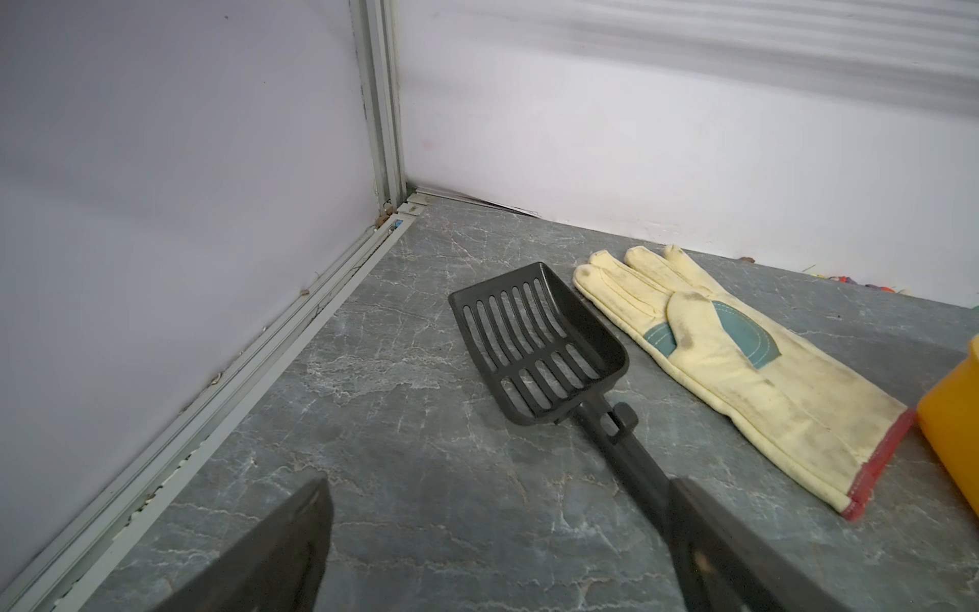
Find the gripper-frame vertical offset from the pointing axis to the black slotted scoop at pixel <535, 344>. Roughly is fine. 7 cm down
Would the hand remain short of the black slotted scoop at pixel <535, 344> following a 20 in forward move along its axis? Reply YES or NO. NO
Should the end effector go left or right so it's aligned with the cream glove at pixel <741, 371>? right
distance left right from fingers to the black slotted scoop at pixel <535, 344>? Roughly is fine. 3 cm to the right
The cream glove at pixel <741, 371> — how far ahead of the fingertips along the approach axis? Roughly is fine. roughly 14 cm
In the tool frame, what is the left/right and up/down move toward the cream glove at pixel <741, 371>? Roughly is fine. 18 cm to the right, 7 cm down
